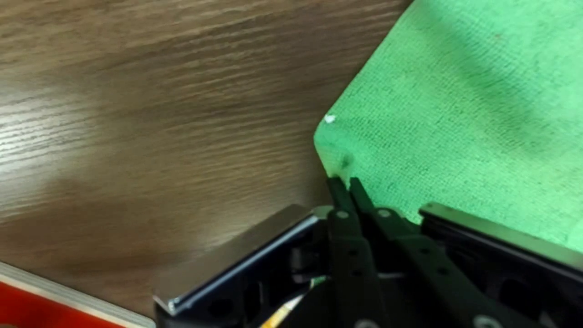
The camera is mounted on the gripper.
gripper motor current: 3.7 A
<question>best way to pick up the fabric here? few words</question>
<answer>Pinch the near corner, lift gently</answer>
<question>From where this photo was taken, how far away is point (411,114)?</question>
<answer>16.9 cm</answer>
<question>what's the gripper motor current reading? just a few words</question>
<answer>3.7 A</answer>
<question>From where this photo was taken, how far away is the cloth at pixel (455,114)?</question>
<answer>16.7 cm</answer>
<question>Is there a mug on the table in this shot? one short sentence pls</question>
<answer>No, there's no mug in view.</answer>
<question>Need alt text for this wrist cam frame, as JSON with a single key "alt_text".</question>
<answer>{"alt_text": "Wrist camera view of a black gripper at the corner of a green cloth on a brown wood-grain surface"}</answer>
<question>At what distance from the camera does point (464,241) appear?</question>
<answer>11.3 cm</answer>
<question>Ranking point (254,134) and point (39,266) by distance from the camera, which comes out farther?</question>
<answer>point (39,266)</answer>
